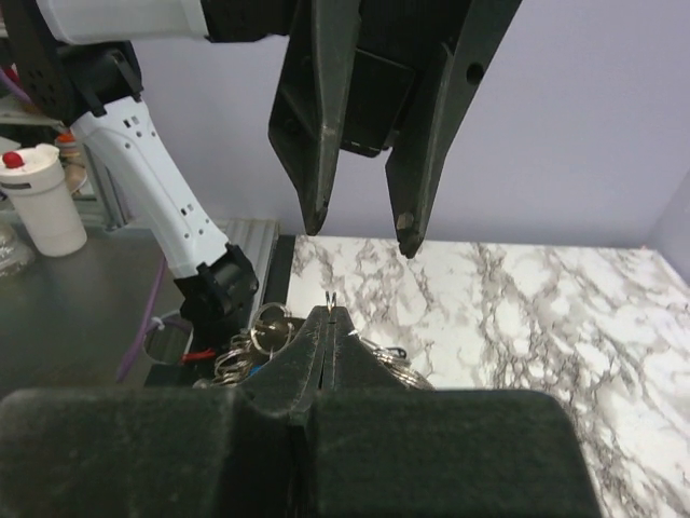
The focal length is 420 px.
farther one between the spot at pixel (650,344) and the spot at pixel (13,376): spot at pixel (650,344)
the spot at pixel (137,202) distance to camera (cm): 46.3
farther from camera (the spot at pixel (346,179) vs the spot at pixel (569,370)): spot at pixel (346,179)
measured depth of the spot at pixel (228,91) (cm): 67.2
camera range to the spot at pixel (298,257) (cm): 75.2
the spot at pixel (228,91) ↔ the spot at pixel (137,202) distance (cm): 29.7
